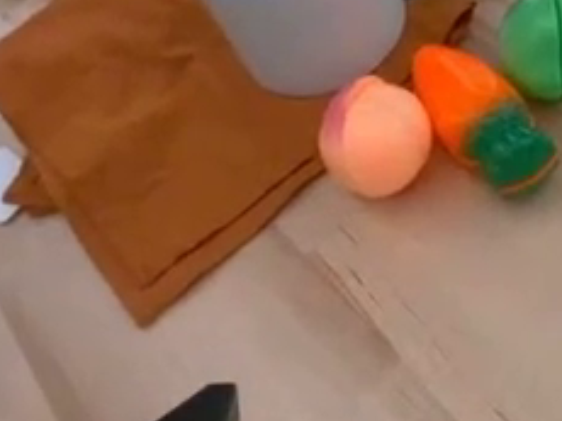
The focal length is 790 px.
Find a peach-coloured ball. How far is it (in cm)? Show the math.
Location: (378, 137)
Endpoints: (335, 97), (414, 176)
Size in pixels = √((414 - 335)² + (176 - 97)²) = 112 px
Physical size ≈ 4.9 cm
Depth = focal length · physical size / size in pixels = 790 · 4.9 / 112 = 34.6 cm
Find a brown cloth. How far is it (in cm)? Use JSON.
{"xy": [173, 152], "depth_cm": 42.1}
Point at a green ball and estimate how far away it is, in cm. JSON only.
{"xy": [555, 27], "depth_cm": 33.2}
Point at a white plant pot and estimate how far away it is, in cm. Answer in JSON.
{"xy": [312, 23], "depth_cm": 37.2}
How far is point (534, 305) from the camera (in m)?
0.322
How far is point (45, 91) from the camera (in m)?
0.453
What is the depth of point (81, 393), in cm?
37.2
